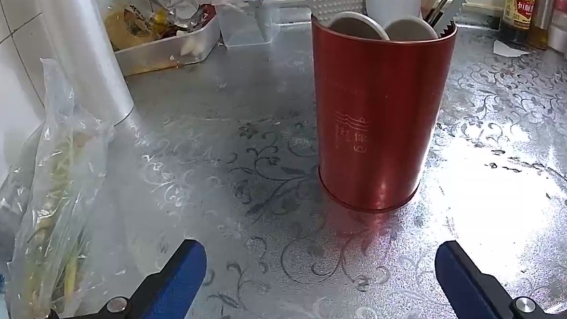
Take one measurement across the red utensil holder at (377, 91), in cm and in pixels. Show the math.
True size ≈ 7.6 cm
Edge pixels: (317, 114), (436, 119)
Size in pixels = √((436 − 317)² + (119 − 114)²) = 119 px
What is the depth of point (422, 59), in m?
0.135
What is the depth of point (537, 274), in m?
0.168
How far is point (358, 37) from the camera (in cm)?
13.2
